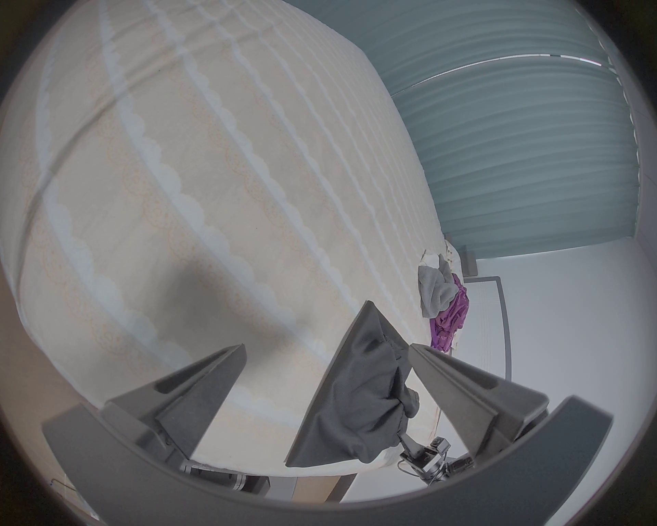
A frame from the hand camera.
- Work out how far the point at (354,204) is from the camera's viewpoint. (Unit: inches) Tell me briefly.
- The point at (354,204) sits 10.3in from the camera.
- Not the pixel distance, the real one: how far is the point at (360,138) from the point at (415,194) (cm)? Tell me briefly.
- The distance separating the point at (360,138) and the point at (415,194) is roughly 43.1cm.
